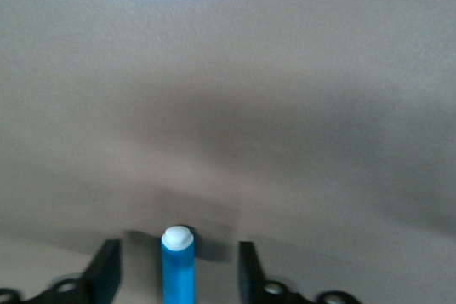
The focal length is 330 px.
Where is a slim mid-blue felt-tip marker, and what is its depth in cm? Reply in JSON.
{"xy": [178, 238], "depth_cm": 15.3}
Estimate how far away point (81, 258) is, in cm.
16.4
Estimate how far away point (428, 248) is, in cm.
15.4
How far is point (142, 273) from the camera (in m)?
0.17
